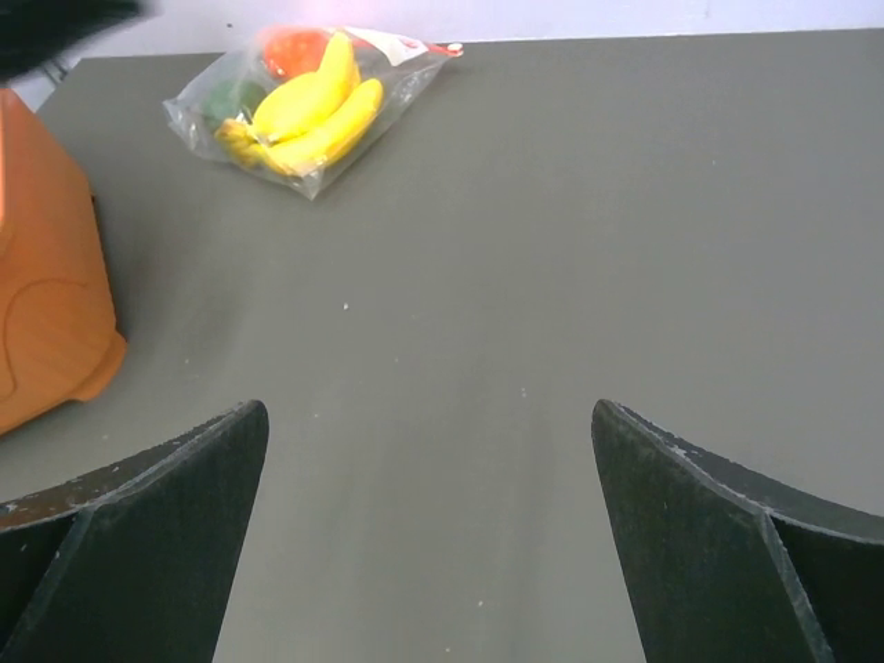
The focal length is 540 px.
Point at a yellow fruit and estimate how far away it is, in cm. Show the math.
Position in the image: (311, 152)
Edges: (278, 171), (382, 99)
Apparent size = √((382 − 278)² + (171 − 99)²) = 126 px
Actual size ≈ 13.9 cm
Distance = focal length × actual size / apparent size = 540 × 13.9 / 126 = 59.6 cm
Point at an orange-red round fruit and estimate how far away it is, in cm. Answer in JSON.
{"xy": [293, 49], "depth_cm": 62.0}
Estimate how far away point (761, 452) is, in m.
0.37
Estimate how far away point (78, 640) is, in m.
0.07
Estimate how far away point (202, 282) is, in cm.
54.2
